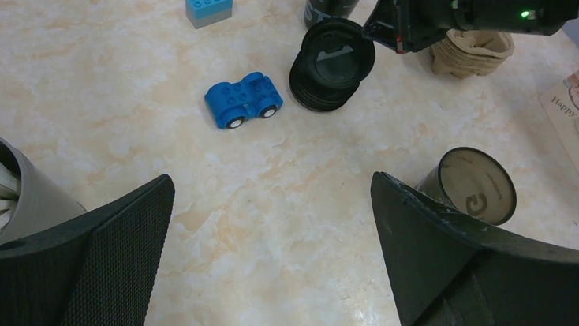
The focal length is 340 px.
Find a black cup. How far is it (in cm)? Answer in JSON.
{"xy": [332, 65], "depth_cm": 43.3}
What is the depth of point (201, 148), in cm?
43.2
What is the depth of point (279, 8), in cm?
57.4
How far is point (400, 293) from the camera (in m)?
0.115
